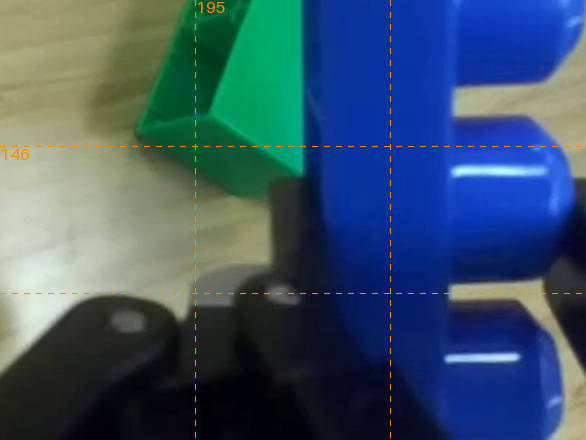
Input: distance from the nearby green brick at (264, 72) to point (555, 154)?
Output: 100 millimetres
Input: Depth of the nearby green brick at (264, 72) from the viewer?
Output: 241 millimetres
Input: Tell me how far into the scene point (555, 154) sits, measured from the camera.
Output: 155 millimetres
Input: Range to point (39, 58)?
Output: 234 millimetres
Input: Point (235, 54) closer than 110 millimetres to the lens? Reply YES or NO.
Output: NO
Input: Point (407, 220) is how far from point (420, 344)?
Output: 19 millimetres
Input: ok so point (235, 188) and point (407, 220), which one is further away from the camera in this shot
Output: Point (235, 188)
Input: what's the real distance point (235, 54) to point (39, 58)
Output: 45 millimetres
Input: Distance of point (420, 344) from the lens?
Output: 153 millimetres
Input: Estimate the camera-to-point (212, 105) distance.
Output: 231 millimetres
